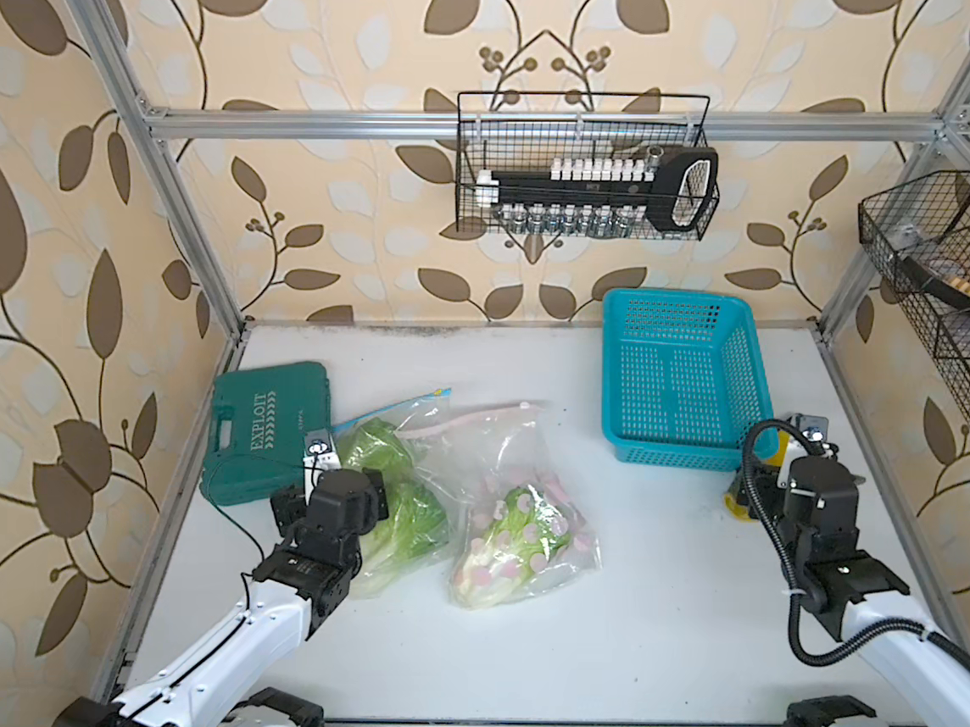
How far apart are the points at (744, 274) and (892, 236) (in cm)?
29.7
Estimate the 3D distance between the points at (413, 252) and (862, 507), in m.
0.864
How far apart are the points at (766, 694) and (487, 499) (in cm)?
43.8
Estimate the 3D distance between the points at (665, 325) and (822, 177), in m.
0.348
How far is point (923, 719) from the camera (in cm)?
50.4
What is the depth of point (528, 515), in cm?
85.7
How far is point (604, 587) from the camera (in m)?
0.888
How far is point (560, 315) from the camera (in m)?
1.259
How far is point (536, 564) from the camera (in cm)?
84.1
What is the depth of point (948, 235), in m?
0.900
